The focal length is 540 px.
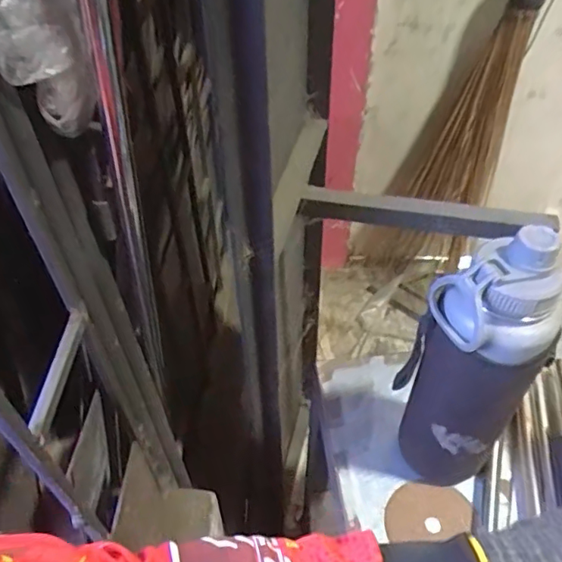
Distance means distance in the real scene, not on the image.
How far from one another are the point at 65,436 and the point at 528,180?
3.769 feet

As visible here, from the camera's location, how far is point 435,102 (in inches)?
47.66

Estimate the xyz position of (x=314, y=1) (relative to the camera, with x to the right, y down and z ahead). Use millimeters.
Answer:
(37, -300, 611)

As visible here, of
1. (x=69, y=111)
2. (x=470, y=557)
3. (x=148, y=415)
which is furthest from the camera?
(x=148, y=415)

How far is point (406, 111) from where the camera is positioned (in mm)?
1221

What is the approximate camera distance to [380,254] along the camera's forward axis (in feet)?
4.847

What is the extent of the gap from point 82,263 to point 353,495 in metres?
0.351

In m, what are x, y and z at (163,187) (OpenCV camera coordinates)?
(-0.152, -0.120, 0.716)

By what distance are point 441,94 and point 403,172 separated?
17.6 centimetres

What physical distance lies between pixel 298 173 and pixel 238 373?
24.41 inches

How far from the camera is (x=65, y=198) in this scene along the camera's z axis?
40.4 centimetres

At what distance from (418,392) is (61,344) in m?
0.343

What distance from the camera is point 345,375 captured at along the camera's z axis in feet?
2.137

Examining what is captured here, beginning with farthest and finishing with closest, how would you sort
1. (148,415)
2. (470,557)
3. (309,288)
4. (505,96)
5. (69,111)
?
(505,96), (309,288), (148,415), (69,111), (470,557)

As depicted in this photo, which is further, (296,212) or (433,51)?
(433,51)

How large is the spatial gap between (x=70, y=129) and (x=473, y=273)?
301mm

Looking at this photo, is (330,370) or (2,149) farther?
(330,370)

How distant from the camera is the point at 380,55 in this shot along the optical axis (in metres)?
1.109

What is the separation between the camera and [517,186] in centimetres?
130.0

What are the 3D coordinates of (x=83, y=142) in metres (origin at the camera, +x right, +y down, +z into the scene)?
(-0.139, -0.097, 0.391)

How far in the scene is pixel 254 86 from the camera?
388 millimetres

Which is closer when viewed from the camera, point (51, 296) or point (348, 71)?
point (51, 296)

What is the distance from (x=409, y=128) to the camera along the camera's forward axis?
4.110 feet
